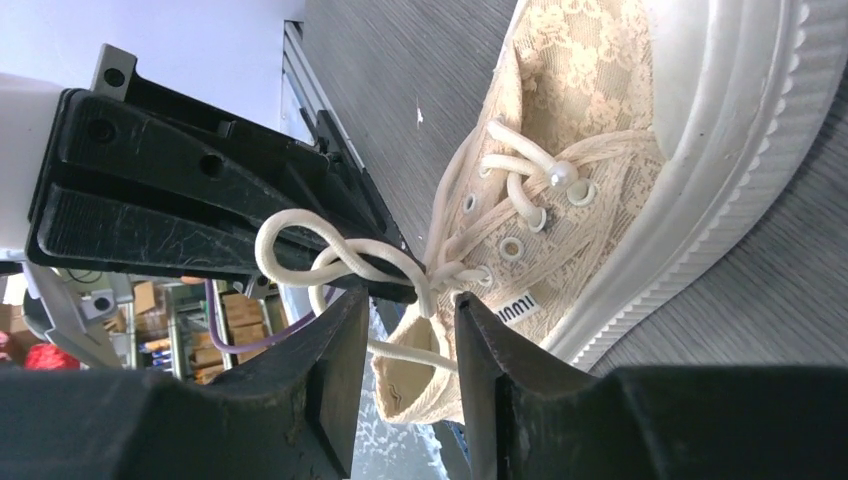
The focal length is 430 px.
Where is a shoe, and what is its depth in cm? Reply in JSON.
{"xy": [628, 157], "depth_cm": 11.9}
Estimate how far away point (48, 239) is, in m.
0.137
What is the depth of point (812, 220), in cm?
12.1
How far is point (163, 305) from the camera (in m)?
3.583
